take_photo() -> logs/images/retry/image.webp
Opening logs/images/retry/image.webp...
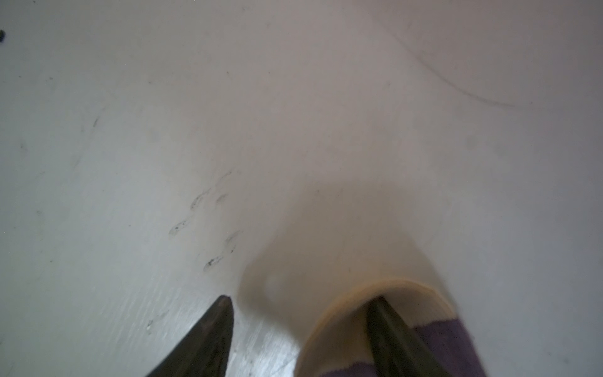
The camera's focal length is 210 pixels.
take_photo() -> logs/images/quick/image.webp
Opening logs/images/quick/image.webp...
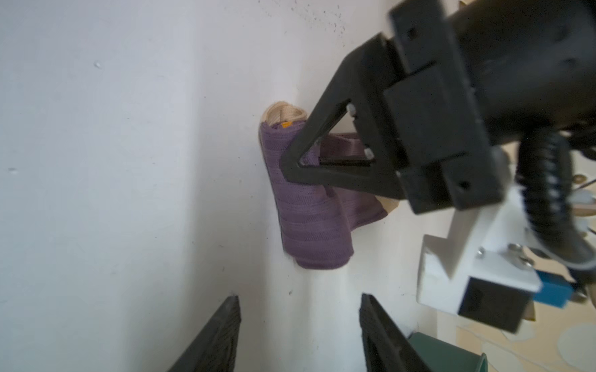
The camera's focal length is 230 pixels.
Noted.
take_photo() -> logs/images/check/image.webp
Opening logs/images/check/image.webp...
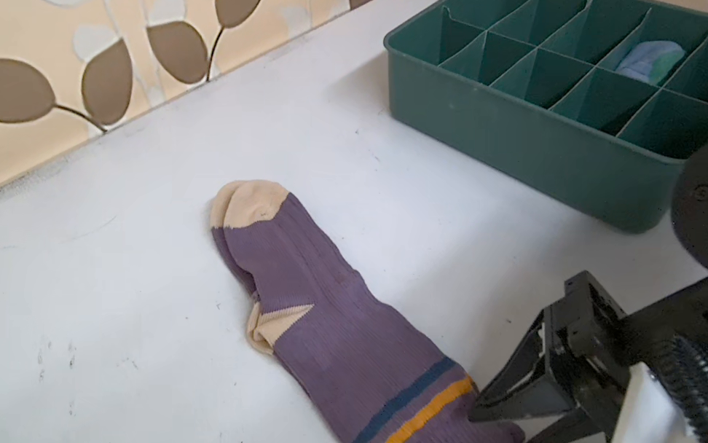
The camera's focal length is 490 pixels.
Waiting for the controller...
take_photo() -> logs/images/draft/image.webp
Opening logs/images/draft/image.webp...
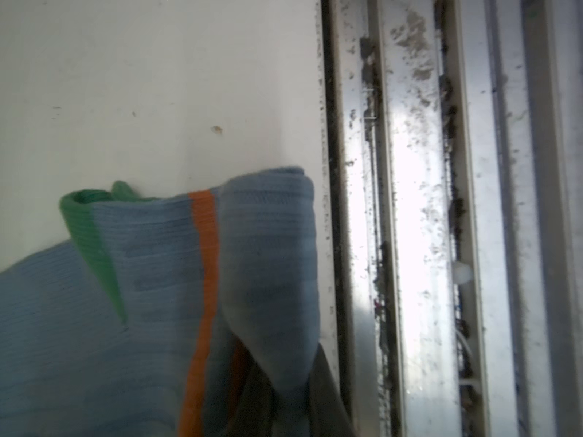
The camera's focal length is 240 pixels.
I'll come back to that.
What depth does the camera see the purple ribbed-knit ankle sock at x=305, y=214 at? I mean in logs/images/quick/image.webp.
6.0 inches

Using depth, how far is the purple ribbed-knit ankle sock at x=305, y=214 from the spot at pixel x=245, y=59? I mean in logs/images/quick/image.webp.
4.2 inches

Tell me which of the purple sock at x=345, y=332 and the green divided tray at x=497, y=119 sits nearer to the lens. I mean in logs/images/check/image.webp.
The purple sock

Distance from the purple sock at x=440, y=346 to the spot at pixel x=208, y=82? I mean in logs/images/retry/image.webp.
6.4 inches

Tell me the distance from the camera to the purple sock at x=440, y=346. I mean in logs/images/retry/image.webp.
3.7 inches

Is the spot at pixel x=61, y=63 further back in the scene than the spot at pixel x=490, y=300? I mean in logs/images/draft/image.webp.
Yes

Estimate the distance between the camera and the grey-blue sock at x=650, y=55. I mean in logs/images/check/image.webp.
21.1 inches

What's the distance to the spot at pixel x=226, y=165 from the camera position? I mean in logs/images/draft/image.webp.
4.4 inches

